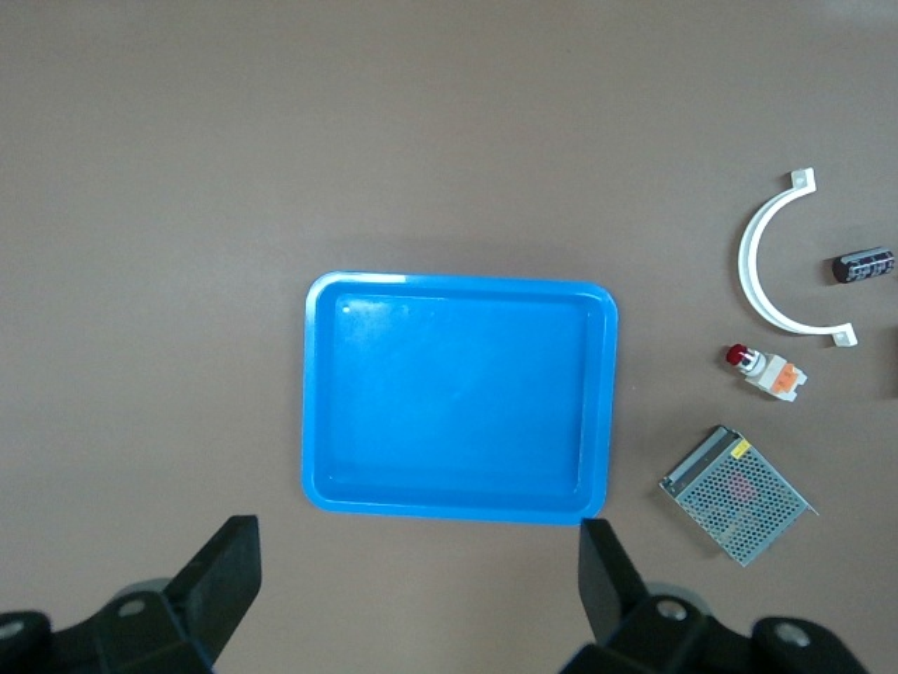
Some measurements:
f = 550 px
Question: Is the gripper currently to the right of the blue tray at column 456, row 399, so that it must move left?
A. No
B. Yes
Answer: A. No

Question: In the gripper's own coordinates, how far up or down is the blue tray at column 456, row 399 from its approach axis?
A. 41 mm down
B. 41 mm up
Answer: A. 41 mm down

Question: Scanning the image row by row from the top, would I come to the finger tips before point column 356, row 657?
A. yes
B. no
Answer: A. yes

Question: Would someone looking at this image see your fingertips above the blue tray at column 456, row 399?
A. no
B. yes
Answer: A. no

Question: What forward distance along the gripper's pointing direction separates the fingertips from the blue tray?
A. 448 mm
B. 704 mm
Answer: A. 448 mm

